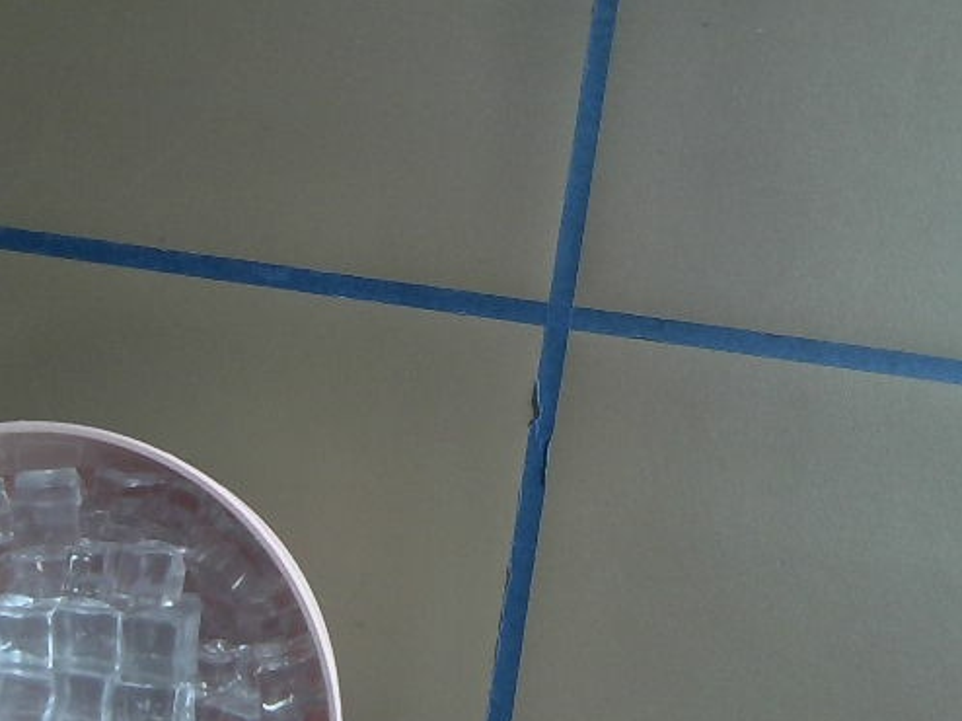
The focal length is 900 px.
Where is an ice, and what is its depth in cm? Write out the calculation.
Position in the image: (18, 620)
Opposite edges: (16, 595), (16, 667)
Span in the image = 667 - 595 = 72 px
Actual span ≈ 2.5 cm
Distance from the camera = focal length · actual span / span in the image = 900 · 2.5 / 72 = 31.2 cm
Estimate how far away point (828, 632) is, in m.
0.370
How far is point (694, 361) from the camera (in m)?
0.378
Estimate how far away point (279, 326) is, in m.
0.385
